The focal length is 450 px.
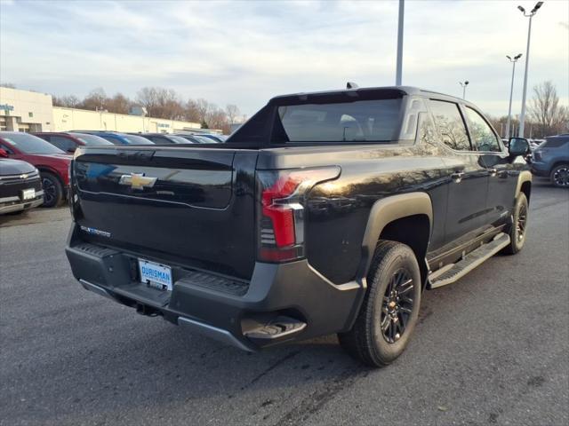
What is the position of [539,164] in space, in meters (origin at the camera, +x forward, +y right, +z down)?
(14.23, 8.04, -1.53)

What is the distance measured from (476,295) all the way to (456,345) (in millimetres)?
1250

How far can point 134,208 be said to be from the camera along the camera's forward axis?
2846mm

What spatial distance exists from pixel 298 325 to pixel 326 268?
0.34 metres

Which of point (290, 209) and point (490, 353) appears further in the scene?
point (490, 353)

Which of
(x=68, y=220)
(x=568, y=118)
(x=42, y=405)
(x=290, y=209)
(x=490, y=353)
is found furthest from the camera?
(x=568, y=118)

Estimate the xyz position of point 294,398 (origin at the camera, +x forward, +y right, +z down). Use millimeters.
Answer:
(2723, 62, 1125)

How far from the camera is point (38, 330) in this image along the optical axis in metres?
3.64

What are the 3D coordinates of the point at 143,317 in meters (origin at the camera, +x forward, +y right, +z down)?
(3.93, -1.23, 0.91)

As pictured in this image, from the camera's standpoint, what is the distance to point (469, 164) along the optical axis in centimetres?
399

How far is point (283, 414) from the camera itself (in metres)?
2.56

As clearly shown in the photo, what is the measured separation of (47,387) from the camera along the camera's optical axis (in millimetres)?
2850

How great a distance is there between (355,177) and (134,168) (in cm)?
136

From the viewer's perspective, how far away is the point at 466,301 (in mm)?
4289

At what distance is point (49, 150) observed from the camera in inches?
405

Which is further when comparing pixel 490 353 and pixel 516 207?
pixel 516 207

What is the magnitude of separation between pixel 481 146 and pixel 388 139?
1438 mm

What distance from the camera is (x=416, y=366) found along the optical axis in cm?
309

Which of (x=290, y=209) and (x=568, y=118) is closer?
(x=290, y=209)

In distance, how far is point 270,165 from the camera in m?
2.21

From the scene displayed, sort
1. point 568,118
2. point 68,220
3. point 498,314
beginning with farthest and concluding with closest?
point 568,118 > point 68,220 > point 498,314

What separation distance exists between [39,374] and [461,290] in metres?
3.79

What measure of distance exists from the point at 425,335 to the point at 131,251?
7.60 ft
